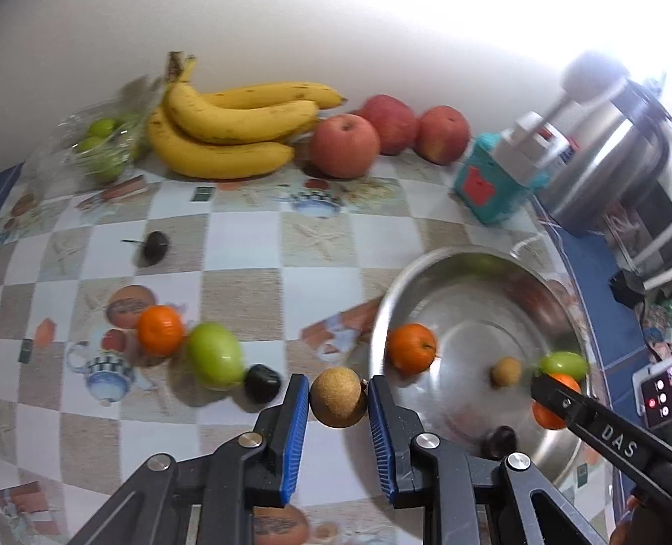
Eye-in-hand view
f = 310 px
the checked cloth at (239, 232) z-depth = 25.5 cm
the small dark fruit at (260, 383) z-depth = 17.9 cm
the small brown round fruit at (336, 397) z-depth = 10.8 cm
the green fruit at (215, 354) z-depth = 17.0 cm
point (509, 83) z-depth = 34.8 cm
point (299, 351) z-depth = 21.3 cm
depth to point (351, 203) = 29.5 cm
